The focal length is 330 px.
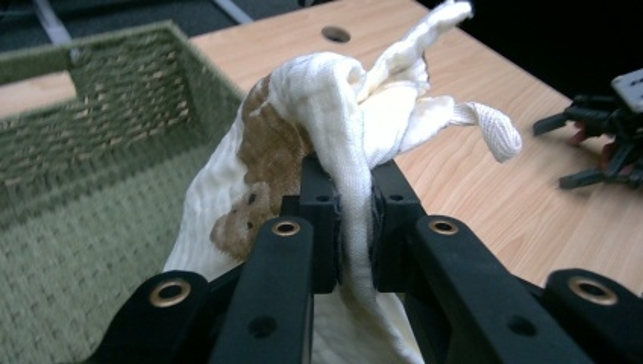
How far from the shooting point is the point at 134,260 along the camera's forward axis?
0.270m

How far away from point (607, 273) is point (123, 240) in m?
0.488

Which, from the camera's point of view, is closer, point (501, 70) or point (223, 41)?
point (223, 41)

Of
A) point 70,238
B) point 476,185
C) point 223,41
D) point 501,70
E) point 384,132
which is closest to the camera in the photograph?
point 384,132

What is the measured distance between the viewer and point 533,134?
0.481m

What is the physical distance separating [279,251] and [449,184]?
0.361 metres

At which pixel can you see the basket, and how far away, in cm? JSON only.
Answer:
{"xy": [93, 106], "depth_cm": 28.5}

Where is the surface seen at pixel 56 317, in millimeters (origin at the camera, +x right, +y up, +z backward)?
(-191, -98, -236)

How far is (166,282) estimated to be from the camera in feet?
0.200

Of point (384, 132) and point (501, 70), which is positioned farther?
point (501, 70)

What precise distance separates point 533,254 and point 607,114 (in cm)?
20.9

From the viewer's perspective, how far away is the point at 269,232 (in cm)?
7.3

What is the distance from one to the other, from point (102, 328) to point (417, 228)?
0.860ft

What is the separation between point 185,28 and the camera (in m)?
1.603

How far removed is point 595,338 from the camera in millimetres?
49

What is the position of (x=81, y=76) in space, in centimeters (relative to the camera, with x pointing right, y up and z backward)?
(-19.3, 8.4, -26.1)

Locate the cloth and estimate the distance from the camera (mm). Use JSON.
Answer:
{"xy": [334, 114], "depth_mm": 93}

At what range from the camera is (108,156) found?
322 mm

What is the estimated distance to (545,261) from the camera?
1.146ft
